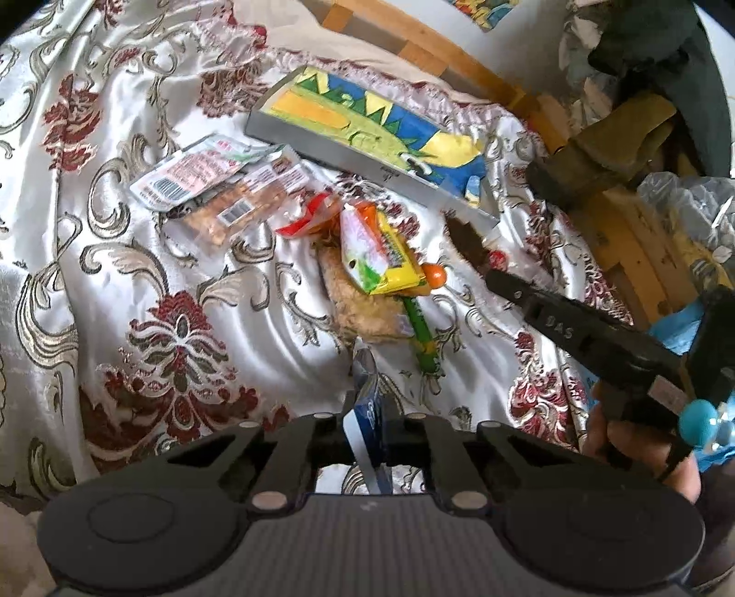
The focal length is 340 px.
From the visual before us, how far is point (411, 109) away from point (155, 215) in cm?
54.9

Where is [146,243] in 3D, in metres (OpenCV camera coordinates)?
(-0.161, -0.054, 0.201)

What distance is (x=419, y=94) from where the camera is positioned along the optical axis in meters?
0.58

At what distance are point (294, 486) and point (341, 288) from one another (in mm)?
223

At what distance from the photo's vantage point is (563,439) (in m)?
0.34

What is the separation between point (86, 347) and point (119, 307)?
3.4 cm

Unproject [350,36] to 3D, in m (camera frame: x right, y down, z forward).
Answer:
(-0.043, -0.609, 0.544)

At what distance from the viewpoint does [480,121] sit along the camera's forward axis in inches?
24.84

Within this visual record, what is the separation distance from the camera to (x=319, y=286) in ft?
0.94

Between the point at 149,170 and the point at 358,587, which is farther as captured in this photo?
the point at 149,170

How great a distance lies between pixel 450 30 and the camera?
58.5 centimetres

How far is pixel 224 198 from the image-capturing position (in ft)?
0.79

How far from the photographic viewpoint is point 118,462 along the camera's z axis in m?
0.14

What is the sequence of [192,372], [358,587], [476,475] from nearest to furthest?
1. [358,587]
2. [476,475]
3. [192,372]

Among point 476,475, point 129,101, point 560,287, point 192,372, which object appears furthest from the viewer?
point 560,287

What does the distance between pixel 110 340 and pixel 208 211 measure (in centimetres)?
12.2

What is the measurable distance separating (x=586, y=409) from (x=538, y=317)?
0.928ft

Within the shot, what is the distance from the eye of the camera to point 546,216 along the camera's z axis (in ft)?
1.73

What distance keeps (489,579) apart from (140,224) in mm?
276

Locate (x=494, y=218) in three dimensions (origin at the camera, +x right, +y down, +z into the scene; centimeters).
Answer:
(16.7, -13.5, 42.3)

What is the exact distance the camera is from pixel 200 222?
225 mm

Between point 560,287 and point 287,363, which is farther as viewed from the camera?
point 560,287

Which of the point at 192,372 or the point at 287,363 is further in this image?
the point at 287,363
